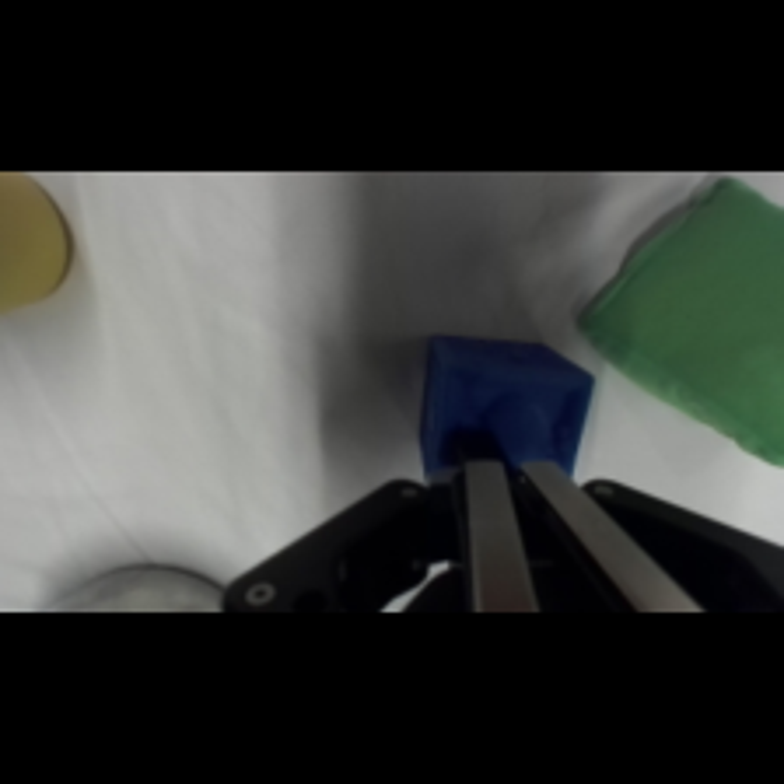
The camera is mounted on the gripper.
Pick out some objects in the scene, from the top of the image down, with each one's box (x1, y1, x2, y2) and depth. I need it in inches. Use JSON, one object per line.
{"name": "yellow cylinder", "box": [0, 172, 70, 312], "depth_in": 6.3}
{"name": "green cloth", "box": [581, 178, 784, 466], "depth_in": 6.7}

